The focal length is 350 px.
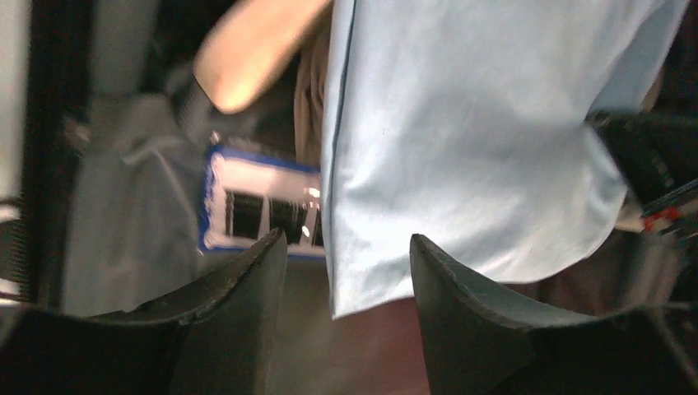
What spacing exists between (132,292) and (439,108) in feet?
0.639

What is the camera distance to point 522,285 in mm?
301

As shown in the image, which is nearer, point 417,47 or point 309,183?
point 417,47

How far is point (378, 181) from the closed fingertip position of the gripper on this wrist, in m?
0.064

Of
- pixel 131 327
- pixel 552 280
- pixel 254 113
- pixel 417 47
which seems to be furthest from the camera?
pixel 552 280

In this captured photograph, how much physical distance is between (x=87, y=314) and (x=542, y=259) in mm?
280

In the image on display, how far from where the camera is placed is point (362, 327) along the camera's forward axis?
0.795 feet

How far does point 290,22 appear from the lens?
0.573 feet

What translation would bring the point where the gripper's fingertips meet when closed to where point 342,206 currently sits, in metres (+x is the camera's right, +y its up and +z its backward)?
(-0.002, 0.013, -0.049)

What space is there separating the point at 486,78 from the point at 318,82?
10.5 cm

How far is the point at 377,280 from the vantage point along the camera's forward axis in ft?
0.728

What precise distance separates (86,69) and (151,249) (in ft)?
0.332

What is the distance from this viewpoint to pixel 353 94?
18.3 cm

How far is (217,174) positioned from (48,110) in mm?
99

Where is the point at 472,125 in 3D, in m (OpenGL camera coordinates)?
(0.076, 0.046, -0.222)

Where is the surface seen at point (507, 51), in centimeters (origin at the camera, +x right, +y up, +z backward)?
(9.8, 9.2, -22.1)

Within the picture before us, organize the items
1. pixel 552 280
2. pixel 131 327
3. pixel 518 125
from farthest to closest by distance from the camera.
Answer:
pixel 552 280 → pixel 518 125 → pixel 131 327

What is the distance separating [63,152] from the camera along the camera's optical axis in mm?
126

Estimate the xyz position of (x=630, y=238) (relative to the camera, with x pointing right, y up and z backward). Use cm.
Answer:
(23.2, -3.3, -29.1)

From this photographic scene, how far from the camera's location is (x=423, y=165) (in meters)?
0.214

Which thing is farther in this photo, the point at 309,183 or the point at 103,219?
the point at 309,183

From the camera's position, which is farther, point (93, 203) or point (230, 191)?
point (230, 191)

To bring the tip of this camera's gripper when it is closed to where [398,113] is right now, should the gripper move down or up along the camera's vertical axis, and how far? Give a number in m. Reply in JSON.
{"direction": "up", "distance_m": 0.065}

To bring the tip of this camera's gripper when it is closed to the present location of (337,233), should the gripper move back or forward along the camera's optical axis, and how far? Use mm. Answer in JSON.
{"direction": "forward", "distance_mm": 52}

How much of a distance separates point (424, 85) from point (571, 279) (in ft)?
0.792

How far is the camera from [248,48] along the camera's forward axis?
0.163m

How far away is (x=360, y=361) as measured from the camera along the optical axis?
0.736 feet
